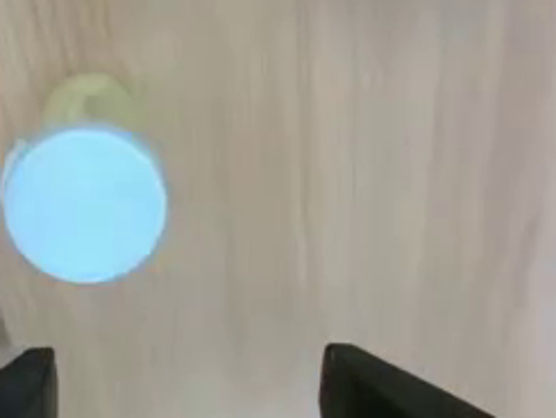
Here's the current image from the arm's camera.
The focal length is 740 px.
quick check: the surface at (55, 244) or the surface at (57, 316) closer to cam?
the surface at (55, 244)
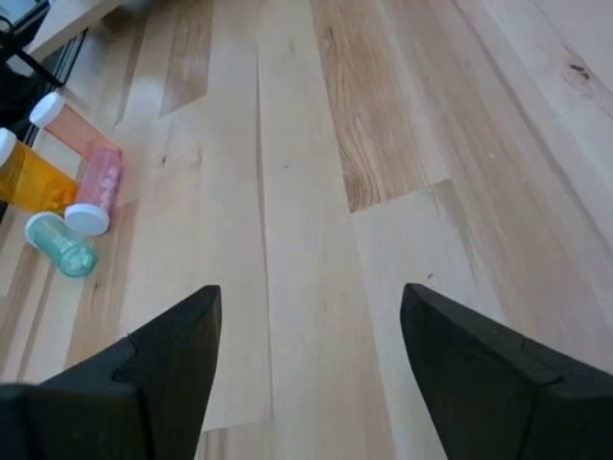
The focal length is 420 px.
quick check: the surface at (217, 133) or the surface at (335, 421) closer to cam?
the surface at (335, 421)
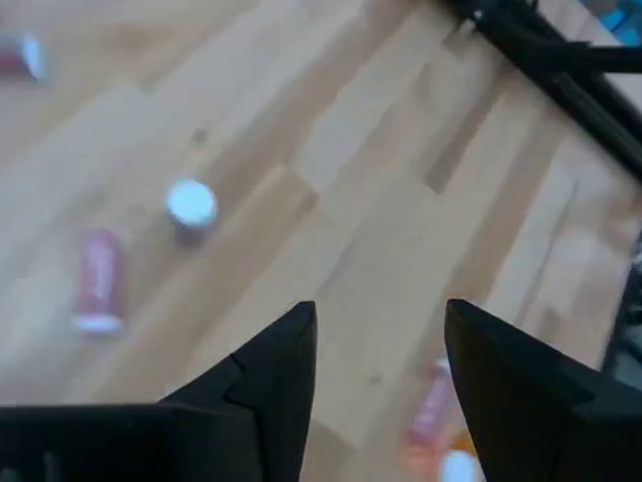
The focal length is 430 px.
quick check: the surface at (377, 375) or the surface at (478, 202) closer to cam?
the surface at (377, 375)
